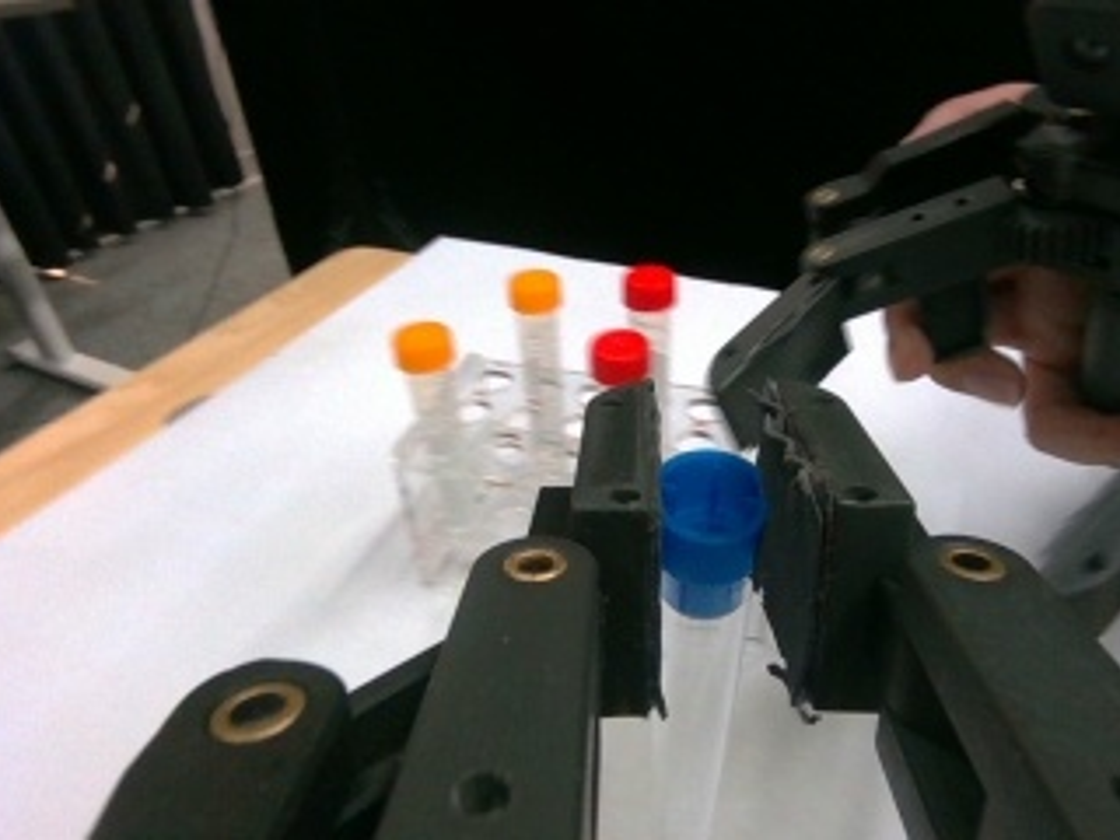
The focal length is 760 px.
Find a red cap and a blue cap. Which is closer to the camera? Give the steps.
Red cap: pixel (617, 348), depth ≈ 25.2 cm
Blue cap: pixel (712, 481), depth ≈ 9.6 cm
Compare the depths: 9.6 < 25.2
Closer: blue cap
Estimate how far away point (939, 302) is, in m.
0.191
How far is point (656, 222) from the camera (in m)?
1.173
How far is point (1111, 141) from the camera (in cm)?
17.1
